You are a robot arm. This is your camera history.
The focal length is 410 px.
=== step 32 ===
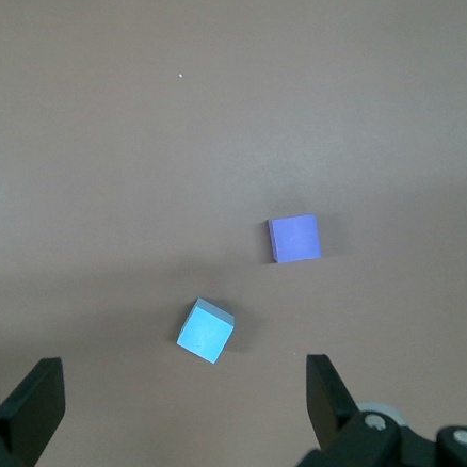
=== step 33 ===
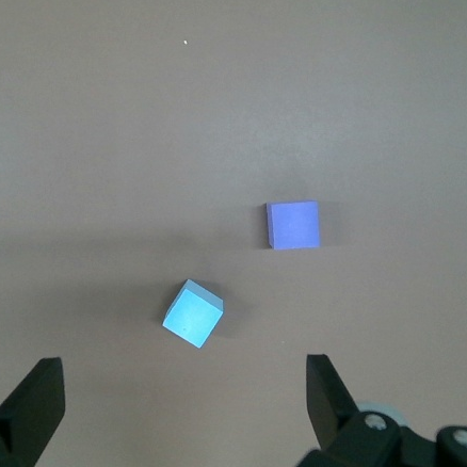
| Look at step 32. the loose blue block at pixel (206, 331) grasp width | 6.4 cm |
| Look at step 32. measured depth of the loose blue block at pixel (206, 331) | 56.6 cm |
